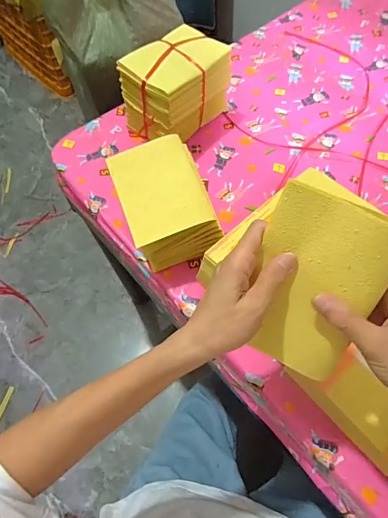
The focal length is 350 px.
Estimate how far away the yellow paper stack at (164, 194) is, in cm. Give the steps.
Edges: (142, 144), (188, 260)
Actual size ≈ 18.8 cm
Apparent size = √((188 − 142)² + (260 − 144)²) = 125 px
Depth = focal length × actual size / apparent size = 350 × 18.8 / 125 = 52.6 cm
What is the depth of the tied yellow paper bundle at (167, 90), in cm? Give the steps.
Edges: (183, 24), (183, 142)
Actual size ≈ 21.5 cm
Apparent size = 142 − 24 = 118 px
Depth = focal length × actual size / apparent size = 350 × 21.5 / 118 = 63.8 cm
